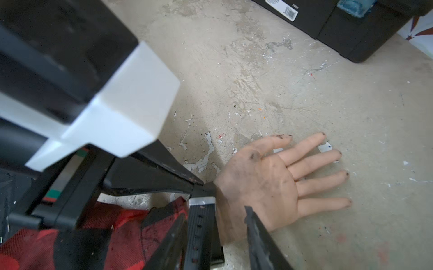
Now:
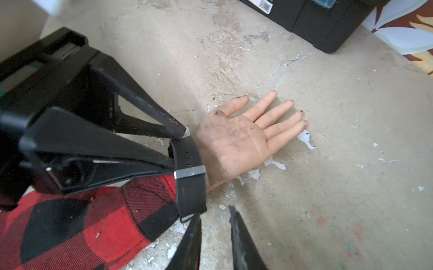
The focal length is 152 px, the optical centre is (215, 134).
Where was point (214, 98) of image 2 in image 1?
[235, 106]
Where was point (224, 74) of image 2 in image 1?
[245, 82]
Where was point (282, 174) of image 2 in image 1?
hidden
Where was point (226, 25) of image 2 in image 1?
[249, 33]
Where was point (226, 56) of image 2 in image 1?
[248, 64]
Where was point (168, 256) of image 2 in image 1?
hidden
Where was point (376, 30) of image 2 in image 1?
[412, 37]
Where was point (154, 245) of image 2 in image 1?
hidden
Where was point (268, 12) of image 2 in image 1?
[292, 19]
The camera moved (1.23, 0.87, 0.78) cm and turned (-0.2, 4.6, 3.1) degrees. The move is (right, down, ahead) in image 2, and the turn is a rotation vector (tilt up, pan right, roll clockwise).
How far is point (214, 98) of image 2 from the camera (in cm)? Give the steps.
Same point in image 1: (235, 106)
Lens distortion: small
Without the rotation = (235, 106) rotated by (0.2, -4.6, -3.1) degrees = (221, 105)
Parallax in x = 221 - 214 = 7 px, too small to triangulate
Depth by eye ≈ 25.3 cm
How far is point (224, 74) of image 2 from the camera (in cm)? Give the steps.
Same point in image 1: (245, 82)
Lens distortion: small
Without the rotation = (245, 82) rotated by (0.2, -4.6, -3.1) degrees = (230, 81)
Parallax in y = 81 - 74 = 7 px, too small to triangulate
Depth by eye ≈ 27.6 cm
